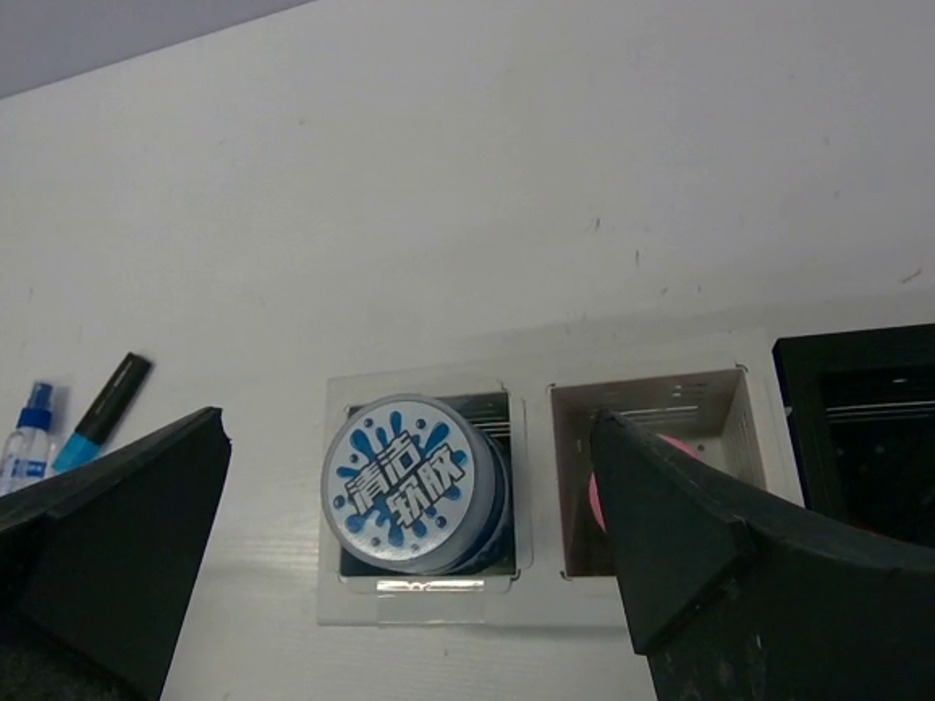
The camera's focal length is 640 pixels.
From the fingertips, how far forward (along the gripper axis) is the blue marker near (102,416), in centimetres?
About 19 cm.

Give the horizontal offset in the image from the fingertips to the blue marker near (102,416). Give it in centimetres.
Left by 25 cm.

